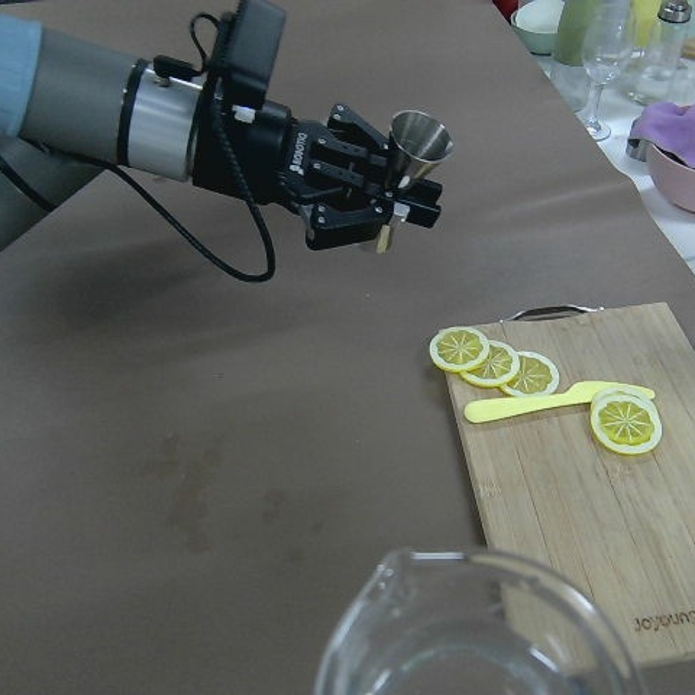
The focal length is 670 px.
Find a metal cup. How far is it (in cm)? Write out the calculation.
Pixel: (419, 138)
Edges: (418, 178), (423, 113)
Size in the image = sqrt((423 - 418)^2 + (178 - 113)^2) = 65 px
True size: about 4.8 cm
Distance from the camera = focal length * true size / size in the image = 670 * 4.8 / 65 = 49.5 cm
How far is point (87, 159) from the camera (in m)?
0.493
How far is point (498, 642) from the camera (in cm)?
44.9
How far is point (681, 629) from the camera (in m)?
0.466
